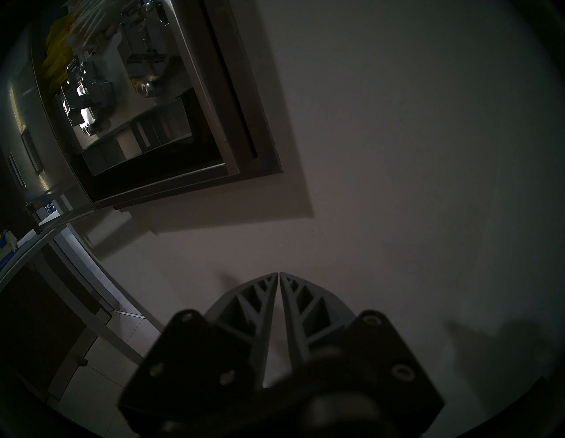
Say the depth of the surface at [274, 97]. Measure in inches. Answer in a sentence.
Measured from the camera, the surface at [274, 97] is 8.5 inches away.
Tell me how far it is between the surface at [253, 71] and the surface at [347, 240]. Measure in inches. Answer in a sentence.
The segment joining the surface at [253, 71] and the surface at [347, 240] has a length of 9.2 inches.
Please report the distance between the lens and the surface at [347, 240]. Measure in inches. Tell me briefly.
The surface at [347, 240] sits 11.4 inches from the camera.
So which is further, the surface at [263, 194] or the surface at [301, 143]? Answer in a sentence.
Depth comparison of the surface at [263, 194] and the surface at [301, 143]: the farther is the surface at [263, 194].
